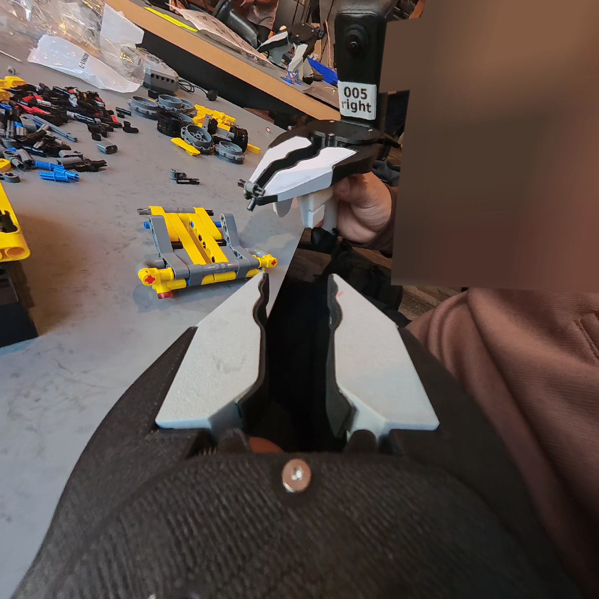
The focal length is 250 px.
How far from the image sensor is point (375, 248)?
0.320m

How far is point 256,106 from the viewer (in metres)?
0.608

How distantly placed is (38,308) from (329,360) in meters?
0.145

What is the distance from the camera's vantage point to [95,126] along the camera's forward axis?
0.257 metres

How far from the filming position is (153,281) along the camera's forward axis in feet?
0.447

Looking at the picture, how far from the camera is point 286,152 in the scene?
0.208 m

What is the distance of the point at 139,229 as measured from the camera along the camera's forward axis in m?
0.187

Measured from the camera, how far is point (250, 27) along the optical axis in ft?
2.313

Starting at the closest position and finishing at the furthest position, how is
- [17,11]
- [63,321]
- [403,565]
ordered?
[403,565] → [63,321] → [17,11]

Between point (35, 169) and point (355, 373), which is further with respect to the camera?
point (35, 169)

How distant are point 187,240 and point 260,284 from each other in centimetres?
8.8

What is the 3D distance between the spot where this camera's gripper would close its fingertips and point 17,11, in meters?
0.540

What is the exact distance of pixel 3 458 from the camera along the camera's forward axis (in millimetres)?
86

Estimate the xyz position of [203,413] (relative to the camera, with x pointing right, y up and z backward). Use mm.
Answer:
(-25, -29, -65)

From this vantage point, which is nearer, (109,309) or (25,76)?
(109,309)

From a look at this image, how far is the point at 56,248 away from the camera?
5.89 inches

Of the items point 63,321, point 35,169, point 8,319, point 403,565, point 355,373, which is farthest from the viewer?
point 35,169

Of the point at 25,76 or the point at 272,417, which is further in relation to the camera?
the point at 25,76

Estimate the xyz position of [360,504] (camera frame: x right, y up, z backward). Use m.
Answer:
(0.011, -0.037, -0.046)

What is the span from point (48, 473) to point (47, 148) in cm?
24.4

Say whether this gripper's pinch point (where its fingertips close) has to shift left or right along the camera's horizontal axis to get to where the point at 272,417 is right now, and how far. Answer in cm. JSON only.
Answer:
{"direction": "left", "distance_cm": 2.3}

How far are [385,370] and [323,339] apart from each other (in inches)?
9.39

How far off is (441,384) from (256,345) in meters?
0.058

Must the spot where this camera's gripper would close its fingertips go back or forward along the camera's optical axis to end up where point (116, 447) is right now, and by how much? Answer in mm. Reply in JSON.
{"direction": "back", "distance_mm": 95}

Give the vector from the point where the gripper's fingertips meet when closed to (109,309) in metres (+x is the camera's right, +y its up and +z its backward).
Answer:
(-0.102, -0.021, 0.016)

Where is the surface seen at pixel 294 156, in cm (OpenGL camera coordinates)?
(-0.4, 12.3, -21.5)

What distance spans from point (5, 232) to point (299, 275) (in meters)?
1.274
